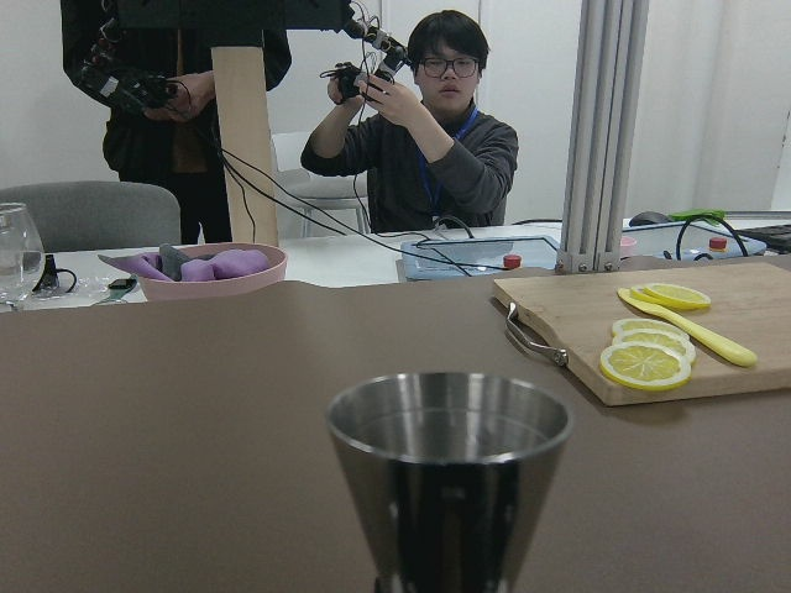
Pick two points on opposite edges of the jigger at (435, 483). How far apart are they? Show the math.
Physical size ≈ 4.0 cm
Edge pixels: (347, 483), (549, 483)
Size in pixels = 549 - 347 = 202 px
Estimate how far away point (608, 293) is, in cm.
55.8
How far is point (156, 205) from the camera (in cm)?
124.8
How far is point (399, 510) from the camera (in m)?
0.11
